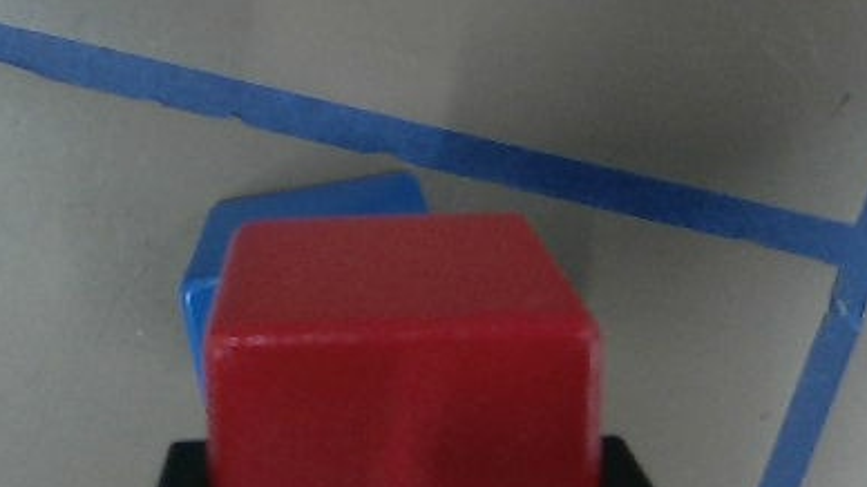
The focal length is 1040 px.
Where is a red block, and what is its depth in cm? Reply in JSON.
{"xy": [405, 365], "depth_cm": 13.2}
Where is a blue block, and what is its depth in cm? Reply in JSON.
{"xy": [394, 193], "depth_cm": 22.7}
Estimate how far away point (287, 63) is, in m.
0.233
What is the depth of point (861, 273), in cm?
24.3
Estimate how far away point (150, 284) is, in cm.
24.5
